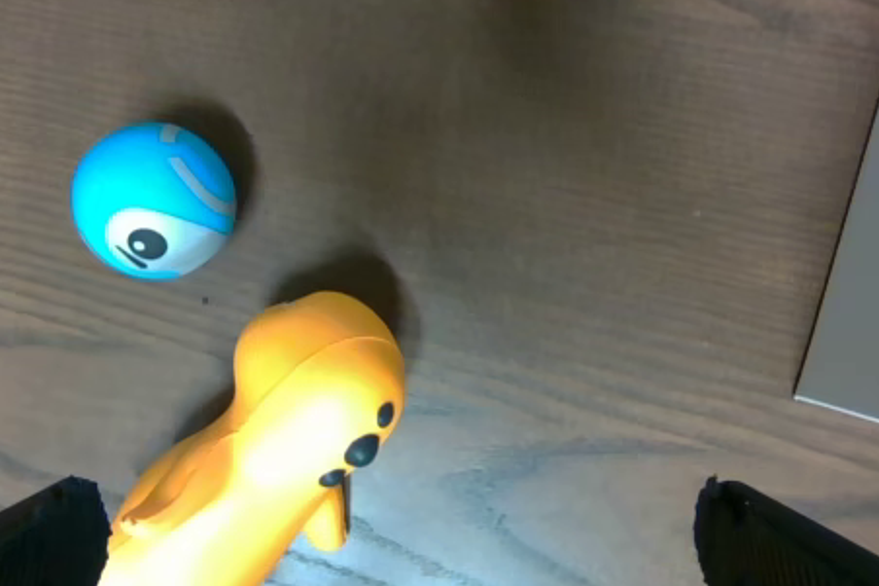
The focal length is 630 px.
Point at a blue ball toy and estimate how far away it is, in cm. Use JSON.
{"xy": [152, 199], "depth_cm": 21.6}
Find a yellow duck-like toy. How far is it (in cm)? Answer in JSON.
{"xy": [244, 487], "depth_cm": 20.9}
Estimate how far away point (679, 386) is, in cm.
27.0
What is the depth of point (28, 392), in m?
0.276
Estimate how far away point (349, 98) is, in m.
0.271
